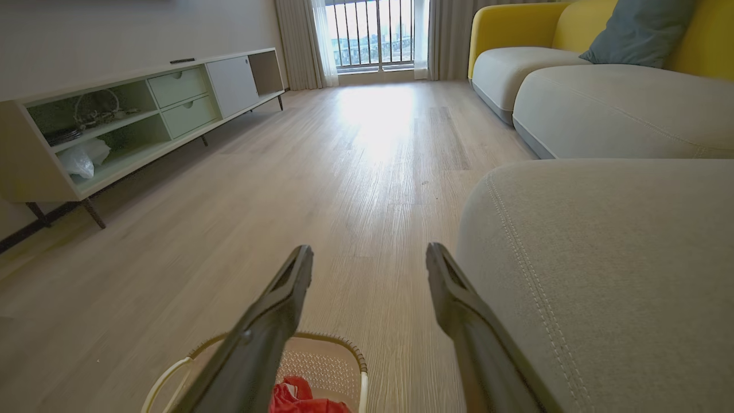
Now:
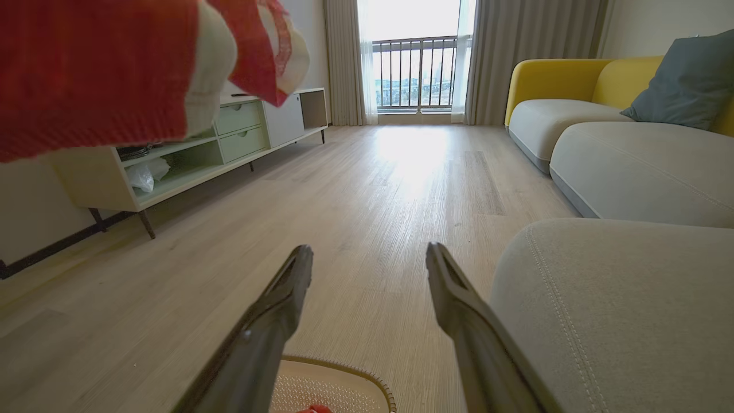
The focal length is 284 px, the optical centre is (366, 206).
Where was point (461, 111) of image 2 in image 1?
[424, 66]
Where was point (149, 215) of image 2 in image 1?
[94, 203]
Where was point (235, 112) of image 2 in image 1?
[176, 80]
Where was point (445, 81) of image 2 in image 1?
[405, 36]
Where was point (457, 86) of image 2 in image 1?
[418, 40]
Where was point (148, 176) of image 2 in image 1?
[86, 161]
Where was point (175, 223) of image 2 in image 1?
[127, 209]
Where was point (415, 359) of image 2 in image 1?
[388, 316]
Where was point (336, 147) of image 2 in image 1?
[296, 113]
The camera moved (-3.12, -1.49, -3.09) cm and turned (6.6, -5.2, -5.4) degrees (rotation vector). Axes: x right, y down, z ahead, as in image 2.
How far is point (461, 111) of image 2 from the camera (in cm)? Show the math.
Same point in image 1: (424, 66)
Lens distortion: small
With the camera's turn undone = (424, 66) rotated by (-6.6, 5.2, 5.4) degrees = (459, 109)
Parallax in x = 459 − 461 = -2 px, too small to triangulate
Depth by eye ≈ 330.9 cm
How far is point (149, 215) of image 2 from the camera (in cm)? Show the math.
Same point in image 1: (94, 203)
Lens distortion: too large to triangulate
Depth by eye ≈ 143.7 cm
